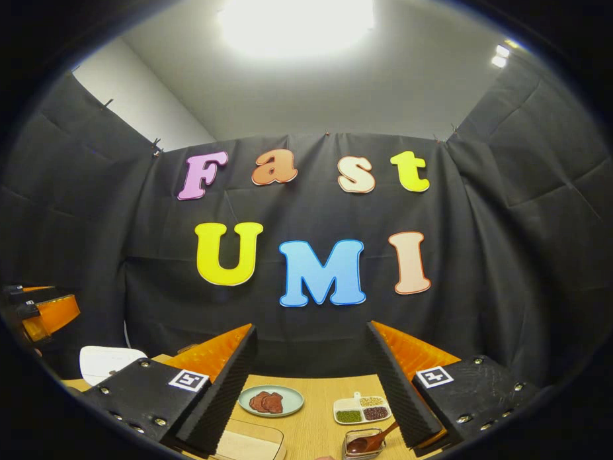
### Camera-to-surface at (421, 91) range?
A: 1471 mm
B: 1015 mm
A

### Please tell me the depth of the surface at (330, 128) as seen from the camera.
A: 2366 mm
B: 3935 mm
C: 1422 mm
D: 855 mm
A

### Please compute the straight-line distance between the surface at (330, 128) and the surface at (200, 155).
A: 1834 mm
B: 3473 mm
A

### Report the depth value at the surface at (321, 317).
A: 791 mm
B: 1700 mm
A

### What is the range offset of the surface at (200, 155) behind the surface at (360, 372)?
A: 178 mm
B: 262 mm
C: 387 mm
C

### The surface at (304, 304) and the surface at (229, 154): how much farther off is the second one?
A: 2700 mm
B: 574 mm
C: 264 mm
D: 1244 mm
C

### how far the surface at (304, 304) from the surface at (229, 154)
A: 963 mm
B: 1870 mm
A

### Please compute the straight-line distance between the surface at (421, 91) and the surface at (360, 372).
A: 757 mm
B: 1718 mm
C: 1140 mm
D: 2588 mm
D

